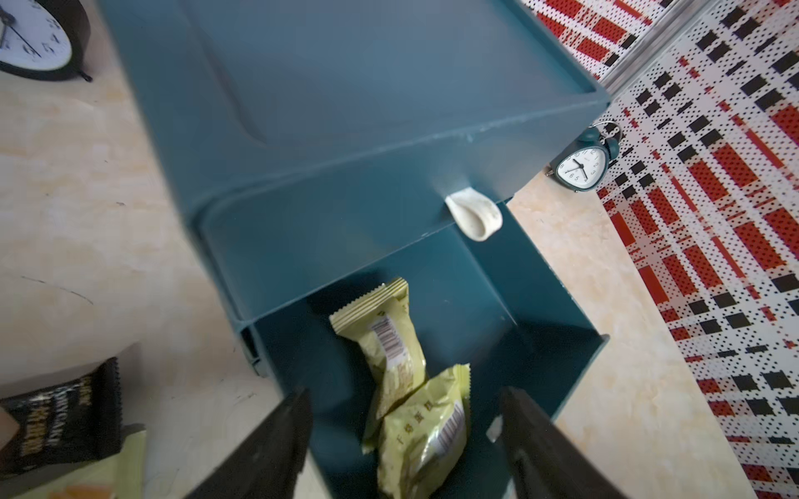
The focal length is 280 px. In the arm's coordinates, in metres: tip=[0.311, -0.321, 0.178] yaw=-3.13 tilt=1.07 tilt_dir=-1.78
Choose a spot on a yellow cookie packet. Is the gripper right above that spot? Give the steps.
Yellow cookie packet: pixel (425, 428)
Where the gripper would land: (348, 416)
Offset right in the image ≈ 0.036 m
Offset up in the image ≈ -0.005 m
Image right, in the arm's axes = (cos(yaw), sin(yaw)) = (cos(-3.13), sin(-3.13)) = (-1.000, -0.012)
Image up, in the arm's axes = (-sin(yaw), cos(yaw)) = (0.012, -1.000)
Move = offset right × image right + offset up × image up = 0.036 × (-1.000, -0.012) + (-0.005) × (0.012, -1.000) = (-0.036, 0.005) m
Goal = tip + move = (0.311, -0.321) + (-0.036, 0.005) = (0.275, -0.316) m
Length of the move = √((-0.036)² + 0.005²) = 0.036 m
Lined up (within 0.02 m)? 0.036 ≥ 0.02, so no
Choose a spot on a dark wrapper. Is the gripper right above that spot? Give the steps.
Dark wrapper: pixel (90, 418)
Where the gripper would land: (348, 416)
Offset right in the image ≈ -0.142 m
Offset up in the image ≈ 0.000 m
Image right, in the arm's axes = (cos(yaw), sin(yaw)) = (cos(-3.13), sin(-3.13)) = (-1.000, -0.012)
Image up, in the arm's axes = (-sin(yaw), cos(yaw)) = (0.012, -1.000)
Move = offset right × image right + offset up × image up = -0.142 × (-1.000, -0.012) + 0.000 × (0.012, -1.000) = (0.142, 0.002) m
Goal = tip + move = (0.311, -0.321) + (0.142, 0.002) = (0.453, -0.319) m
Length of the move = √(0.142² + 0.002²) = 0.142 m
Lined up (within 0.02 m)? 0.142 ≥ 0.02, so no
